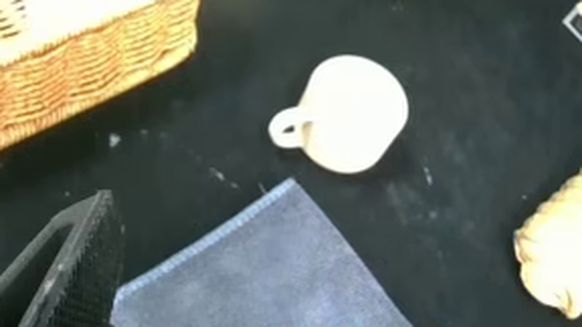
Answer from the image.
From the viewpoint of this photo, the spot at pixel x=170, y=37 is thirty-five centimetres away.
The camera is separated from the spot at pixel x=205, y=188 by thirty-four centimetres.
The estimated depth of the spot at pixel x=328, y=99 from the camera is thirty-four centimetres.
